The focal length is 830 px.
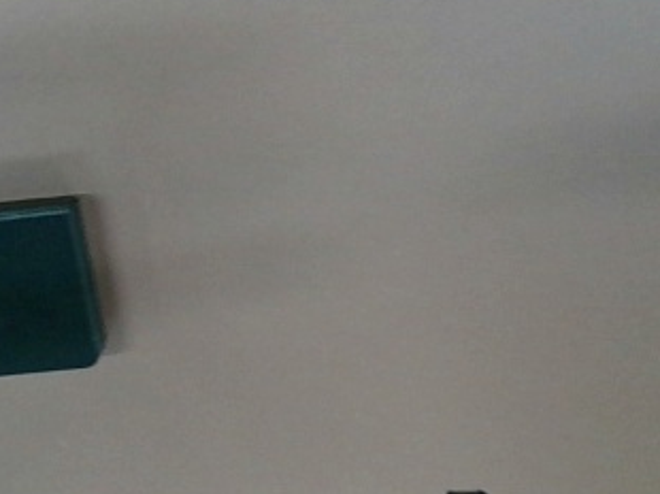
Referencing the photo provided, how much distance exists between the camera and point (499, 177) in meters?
0.383

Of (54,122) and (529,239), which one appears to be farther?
(529,239)

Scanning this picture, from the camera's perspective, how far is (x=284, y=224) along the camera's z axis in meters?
0.386

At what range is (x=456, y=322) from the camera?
410mm

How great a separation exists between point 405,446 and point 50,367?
184 millimetres

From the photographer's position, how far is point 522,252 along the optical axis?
0.398m

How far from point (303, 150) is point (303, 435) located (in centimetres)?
15.2

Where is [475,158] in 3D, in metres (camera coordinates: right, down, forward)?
(0.065, -0.040, 0.379)

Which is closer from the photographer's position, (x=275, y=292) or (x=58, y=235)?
(x=58, y=235)

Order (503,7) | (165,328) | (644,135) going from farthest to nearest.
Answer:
(165,328), (644,135), (503,7)

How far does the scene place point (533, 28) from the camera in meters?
0.358

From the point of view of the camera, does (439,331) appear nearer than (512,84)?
No

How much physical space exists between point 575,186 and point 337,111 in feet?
0.378

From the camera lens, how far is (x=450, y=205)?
387mm

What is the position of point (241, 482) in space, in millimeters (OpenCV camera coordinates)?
(-47, 124, 439)

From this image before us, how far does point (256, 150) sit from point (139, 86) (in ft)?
0.195

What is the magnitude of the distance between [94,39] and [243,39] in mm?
65

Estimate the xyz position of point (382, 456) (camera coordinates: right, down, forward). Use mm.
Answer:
(26, 108, 436)

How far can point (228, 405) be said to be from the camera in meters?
0.421

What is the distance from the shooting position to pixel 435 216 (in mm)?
388

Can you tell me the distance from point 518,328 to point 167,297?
172mm

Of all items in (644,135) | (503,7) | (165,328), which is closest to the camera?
(503,7)

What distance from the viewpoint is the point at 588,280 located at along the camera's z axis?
40.5cm
